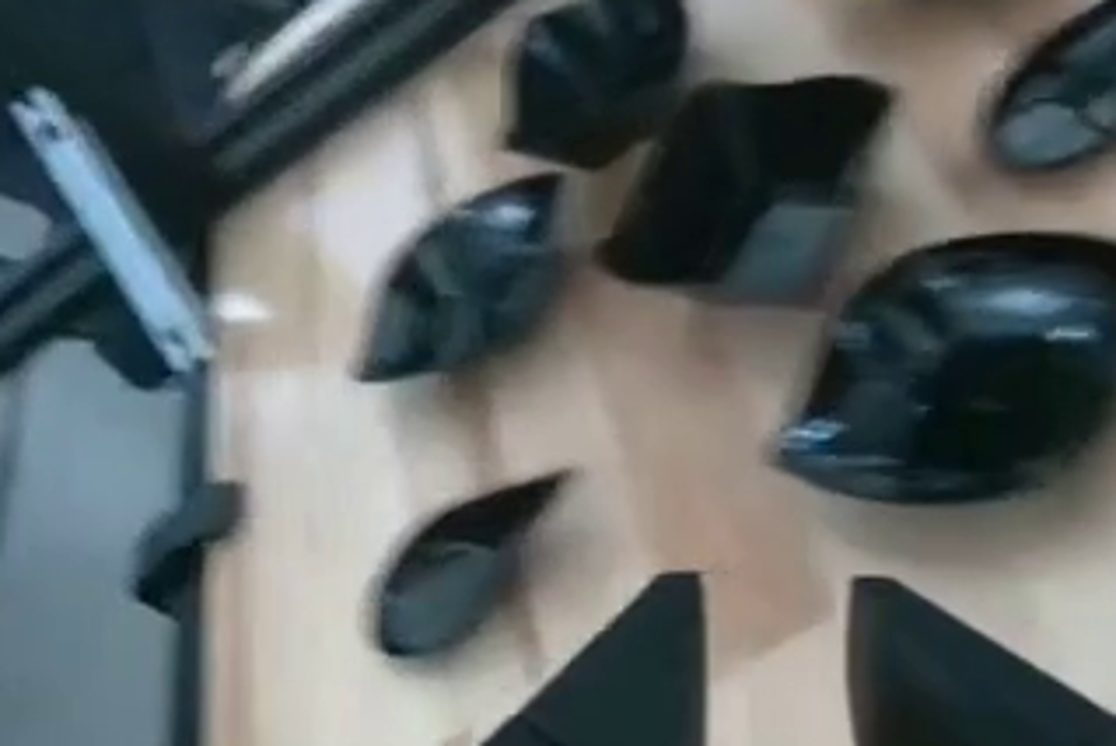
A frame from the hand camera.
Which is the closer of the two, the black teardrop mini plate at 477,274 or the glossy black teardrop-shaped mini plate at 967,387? The glossy black teardrop-shaped mini plate.
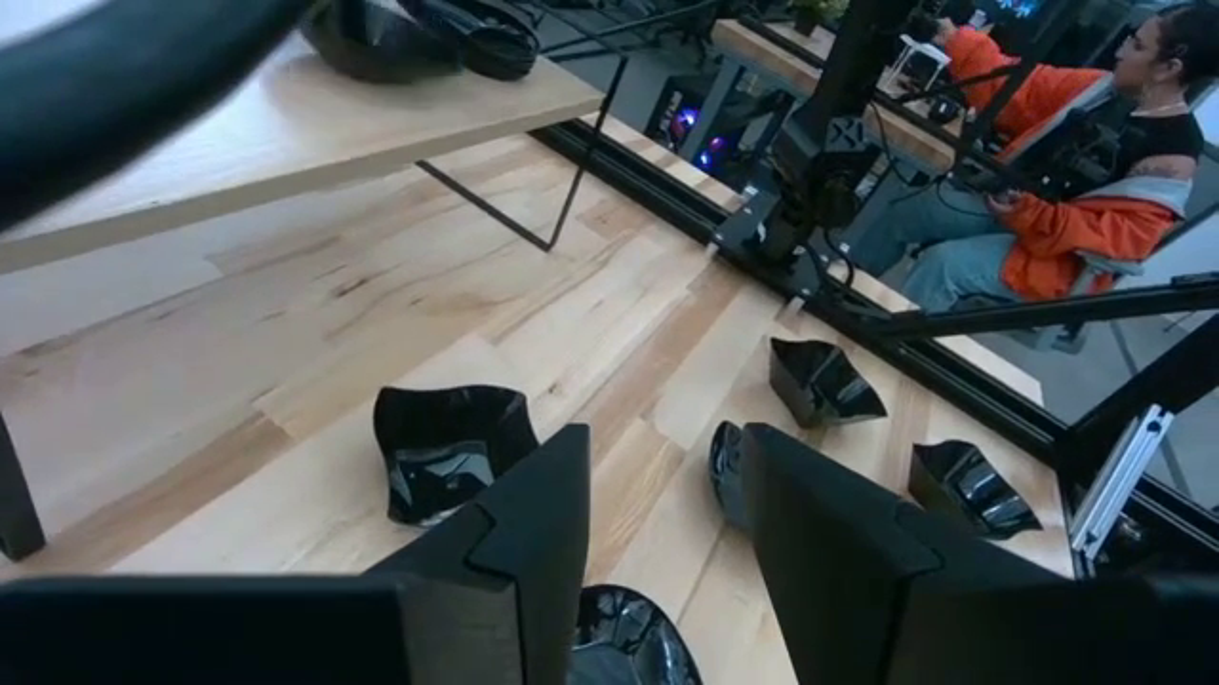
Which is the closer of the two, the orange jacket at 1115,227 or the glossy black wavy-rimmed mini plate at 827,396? The glossy black wavy-rimmed mini plate.
